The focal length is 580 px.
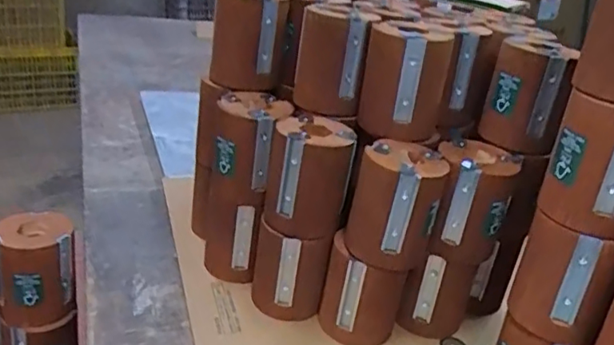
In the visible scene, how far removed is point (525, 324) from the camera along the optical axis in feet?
1.620

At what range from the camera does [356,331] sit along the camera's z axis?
0.579m

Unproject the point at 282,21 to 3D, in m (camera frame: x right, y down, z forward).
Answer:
(-0.028, -0.173, 0.665)

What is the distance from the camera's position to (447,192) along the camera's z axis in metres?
0.565

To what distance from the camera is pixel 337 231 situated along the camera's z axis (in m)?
0.583

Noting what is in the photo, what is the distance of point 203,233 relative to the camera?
69.7 centimetres

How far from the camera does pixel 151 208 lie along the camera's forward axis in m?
0.789

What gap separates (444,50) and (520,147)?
0.134 meters

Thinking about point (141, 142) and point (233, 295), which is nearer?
point (233, 295)

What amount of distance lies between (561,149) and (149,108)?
2.805 ft

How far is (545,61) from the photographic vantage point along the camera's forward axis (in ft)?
1.822

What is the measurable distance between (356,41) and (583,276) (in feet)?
1.002

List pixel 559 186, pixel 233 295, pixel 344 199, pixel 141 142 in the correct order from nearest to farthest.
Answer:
pixel 559 186, pixel 344 199, pixel 233 295, pixel 141 142

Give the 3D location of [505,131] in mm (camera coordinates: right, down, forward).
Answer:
(205, -43, 601)

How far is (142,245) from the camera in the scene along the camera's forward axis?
0.714 m

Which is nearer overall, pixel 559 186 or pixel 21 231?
pixel 559 186

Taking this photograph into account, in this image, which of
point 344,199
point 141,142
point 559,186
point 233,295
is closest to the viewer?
point 559,186

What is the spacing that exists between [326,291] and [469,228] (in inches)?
6.17

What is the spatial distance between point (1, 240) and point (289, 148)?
12.40 inches

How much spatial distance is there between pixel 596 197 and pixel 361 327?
254 millimetres

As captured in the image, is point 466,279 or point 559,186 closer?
point 559,186

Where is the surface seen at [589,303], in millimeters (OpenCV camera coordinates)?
(225, 105, 463)

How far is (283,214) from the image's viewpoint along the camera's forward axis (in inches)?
22.43
